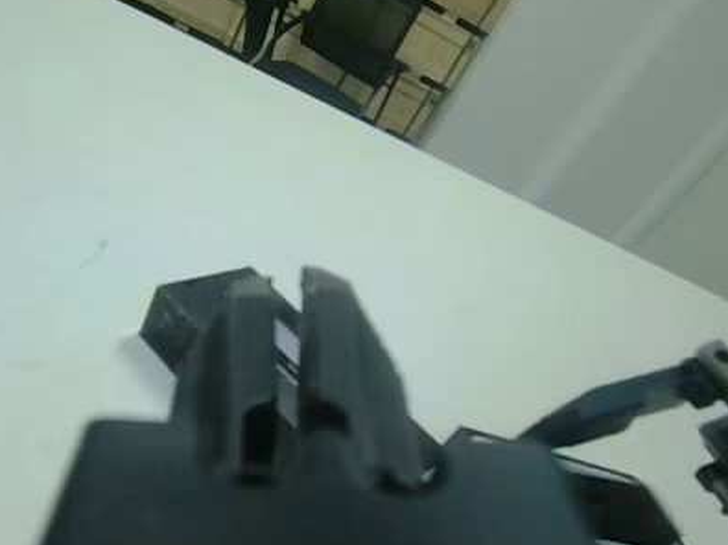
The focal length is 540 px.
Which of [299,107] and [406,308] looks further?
[299,107]

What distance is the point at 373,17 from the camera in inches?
110.49

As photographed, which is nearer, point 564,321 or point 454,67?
point 564,321

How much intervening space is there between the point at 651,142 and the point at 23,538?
3741 mm

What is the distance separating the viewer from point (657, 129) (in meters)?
3.344

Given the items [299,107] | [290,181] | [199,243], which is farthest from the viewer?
[299,107]

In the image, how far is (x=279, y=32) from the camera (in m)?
2.727

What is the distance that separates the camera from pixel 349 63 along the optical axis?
2.894m

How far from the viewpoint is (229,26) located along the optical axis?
2905 mm

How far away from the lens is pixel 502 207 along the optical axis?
0.667m

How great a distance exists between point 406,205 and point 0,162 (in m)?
0.330

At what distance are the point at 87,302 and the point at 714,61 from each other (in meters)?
3.710

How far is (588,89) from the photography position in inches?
127.14

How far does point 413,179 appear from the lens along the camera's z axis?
57.7cm

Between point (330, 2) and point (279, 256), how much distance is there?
276.6 cm

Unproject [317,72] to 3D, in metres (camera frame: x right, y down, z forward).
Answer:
(-0.252, -1.051, 2.994)

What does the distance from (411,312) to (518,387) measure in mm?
77

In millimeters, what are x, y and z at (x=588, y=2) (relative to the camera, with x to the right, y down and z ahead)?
(1104, -1336, 3043)

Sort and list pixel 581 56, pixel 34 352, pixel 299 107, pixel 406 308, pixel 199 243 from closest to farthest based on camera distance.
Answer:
pixel 34 352, pixel 199 243, pixel 406 308, pixel 299 107, pixel 581 56

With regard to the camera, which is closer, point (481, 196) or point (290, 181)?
point (290, 181)

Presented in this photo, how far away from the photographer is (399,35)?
9.378ft

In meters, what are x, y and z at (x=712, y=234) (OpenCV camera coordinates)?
(1.840, -0.187, 3.210)

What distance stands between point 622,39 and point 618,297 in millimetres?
2987
